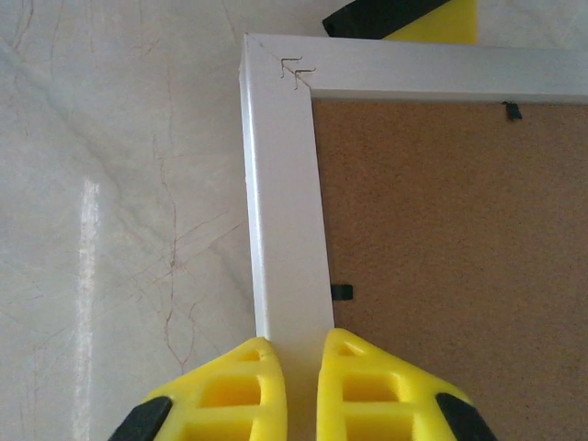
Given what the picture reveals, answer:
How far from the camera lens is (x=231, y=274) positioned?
0.498 feet

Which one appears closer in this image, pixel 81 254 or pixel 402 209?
pixel 402 209

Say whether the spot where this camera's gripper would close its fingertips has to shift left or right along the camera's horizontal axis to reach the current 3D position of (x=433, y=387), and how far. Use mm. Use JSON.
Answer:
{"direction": "right", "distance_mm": 25}

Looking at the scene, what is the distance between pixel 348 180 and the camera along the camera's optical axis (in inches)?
4.53

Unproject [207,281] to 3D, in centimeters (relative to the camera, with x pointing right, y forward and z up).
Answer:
(-3.4, 15.0, -2.5)

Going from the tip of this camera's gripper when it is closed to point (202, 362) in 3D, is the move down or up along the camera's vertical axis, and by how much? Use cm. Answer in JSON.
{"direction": "down", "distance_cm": 2.2}

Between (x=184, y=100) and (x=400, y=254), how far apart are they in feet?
0.382

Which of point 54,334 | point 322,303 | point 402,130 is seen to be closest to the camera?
point 322,303

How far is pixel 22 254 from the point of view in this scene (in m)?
0.146

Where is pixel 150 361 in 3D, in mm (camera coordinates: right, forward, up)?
(-56, 143, -56)

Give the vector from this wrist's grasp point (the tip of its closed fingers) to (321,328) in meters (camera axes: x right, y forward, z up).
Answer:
(0.007, 0.006, 0.006)

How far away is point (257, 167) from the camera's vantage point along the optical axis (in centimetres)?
10.6

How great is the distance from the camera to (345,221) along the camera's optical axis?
4.45 inches

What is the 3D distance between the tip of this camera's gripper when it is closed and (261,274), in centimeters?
2.4

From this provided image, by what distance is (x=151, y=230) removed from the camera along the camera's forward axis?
152 millimetres

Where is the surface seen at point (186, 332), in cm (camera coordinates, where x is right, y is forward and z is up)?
(-4.2, 14.6, -4.5)

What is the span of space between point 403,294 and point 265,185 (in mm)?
55

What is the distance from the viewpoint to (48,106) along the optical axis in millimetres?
158

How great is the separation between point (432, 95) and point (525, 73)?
41 mm

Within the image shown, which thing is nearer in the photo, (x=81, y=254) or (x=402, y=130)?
(x=402, y=130)

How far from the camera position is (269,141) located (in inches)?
4.26

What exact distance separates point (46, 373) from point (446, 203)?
0.162 m

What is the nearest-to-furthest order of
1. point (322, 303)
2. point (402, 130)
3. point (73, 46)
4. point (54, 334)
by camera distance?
point (322, 303), point (402, 130), point (54, 334), point (73, 46)

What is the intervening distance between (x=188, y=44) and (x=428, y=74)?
4.36 inches

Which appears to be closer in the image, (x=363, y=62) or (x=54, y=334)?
(x=363, y=62)

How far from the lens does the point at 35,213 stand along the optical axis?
150mm

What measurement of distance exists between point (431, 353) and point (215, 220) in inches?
3.82
